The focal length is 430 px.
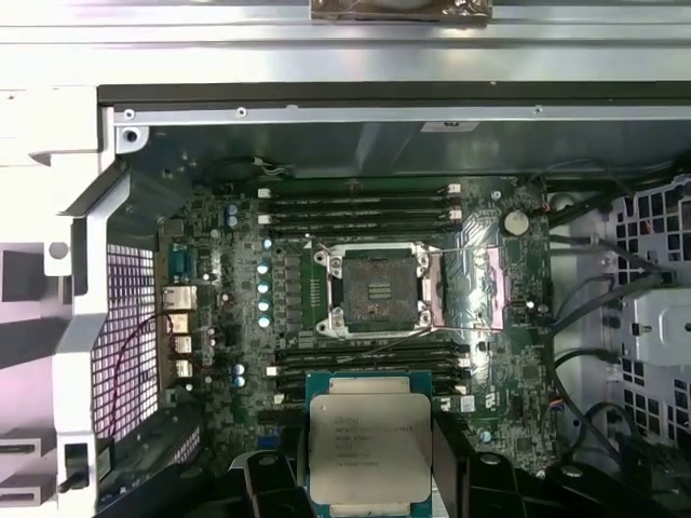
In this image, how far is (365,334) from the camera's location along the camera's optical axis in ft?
1.121

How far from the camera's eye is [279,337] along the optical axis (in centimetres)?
34.0

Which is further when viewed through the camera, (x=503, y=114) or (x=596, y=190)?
(x=596, y=190)

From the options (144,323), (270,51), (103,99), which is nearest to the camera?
(103,99)

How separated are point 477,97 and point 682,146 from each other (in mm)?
168

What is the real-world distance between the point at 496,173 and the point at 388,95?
0.609ft

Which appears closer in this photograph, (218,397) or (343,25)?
(218,397)

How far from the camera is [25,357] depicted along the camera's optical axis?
309 millimetres

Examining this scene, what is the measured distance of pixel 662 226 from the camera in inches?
12.35

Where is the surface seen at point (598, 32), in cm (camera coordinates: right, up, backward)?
(23.0, 21.0, -38.2)

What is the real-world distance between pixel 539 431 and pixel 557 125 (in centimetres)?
25.2

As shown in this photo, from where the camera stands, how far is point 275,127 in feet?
0.678

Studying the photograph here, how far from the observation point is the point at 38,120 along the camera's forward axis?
18.9 cm

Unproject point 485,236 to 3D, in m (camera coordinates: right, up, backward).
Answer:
(0.116, 0.023, -0.351)

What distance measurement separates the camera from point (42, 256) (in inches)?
13.50

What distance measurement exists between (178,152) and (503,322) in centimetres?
27.3

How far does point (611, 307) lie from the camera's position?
0.358m
